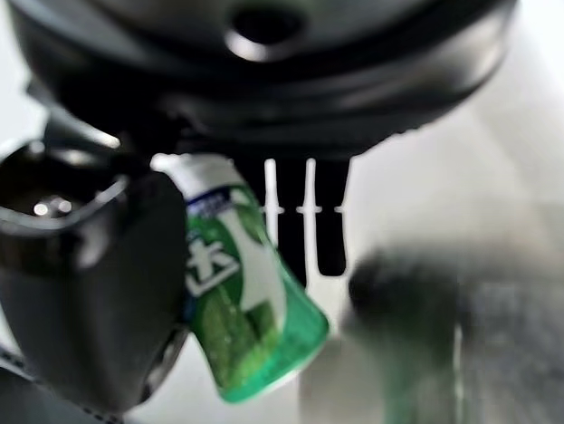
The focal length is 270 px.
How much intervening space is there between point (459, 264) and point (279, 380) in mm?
99

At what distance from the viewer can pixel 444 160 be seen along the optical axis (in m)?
0.140

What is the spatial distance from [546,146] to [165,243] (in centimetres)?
16.3

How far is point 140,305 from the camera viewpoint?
62mm

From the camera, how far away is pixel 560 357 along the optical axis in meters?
0.110

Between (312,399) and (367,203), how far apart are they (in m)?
0.110

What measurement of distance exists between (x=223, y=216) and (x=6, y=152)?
1.84 inches

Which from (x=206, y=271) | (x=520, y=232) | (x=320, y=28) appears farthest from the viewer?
(x=520, y=232)

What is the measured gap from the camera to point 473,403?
4.65 inches

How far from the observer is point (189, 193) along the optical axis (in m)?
0.075

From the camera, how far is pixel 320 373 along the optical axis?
0.142 meters

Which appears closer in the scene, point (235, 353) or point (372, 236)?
point (235, 353)

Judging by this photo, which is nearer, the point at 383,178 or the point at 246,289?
the point at 246,289

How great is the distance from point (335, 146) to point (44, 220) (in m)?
0.062

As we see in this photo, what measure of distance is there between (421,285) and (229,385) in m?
0.099

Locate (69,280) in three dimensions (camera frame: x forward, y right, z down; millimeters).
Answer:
(48, -38, 12)

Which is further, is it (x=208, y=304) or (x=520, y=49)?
(x=520, y=49)

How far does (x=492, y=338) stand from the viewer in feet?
0.397

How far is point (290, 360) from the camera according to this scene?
0.093 metres

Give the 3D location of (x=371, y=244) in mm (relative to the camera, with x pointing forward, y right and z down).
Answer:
(149, 49, 18)

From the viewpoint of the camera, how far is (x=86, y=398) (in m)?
0.061

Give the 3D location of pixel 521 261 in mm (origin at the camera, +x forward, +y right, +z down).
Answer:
(122, 108, 22)

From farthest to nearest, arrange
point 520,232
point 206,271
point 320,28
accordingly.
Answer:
point 520,232
point 206,271
point 320,28
